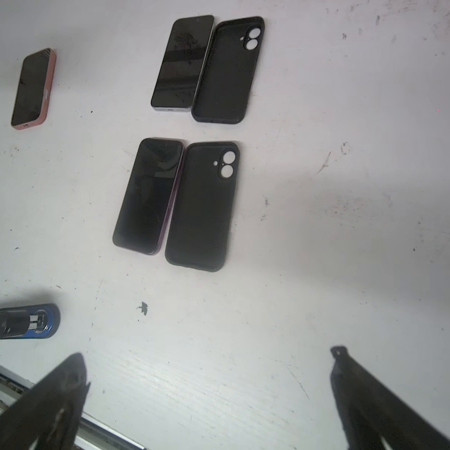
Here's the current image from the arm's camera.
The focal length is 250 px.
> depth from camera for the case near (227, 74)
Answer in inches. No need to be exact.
14
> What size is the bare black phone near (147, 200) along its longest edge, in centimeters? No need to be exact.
15
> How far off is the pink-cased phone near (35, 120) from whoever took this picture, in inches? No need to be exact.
17
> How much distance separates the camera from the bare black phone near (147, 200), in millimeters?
333
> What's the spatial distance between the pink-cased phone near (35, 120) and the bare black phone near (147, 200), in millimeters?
284
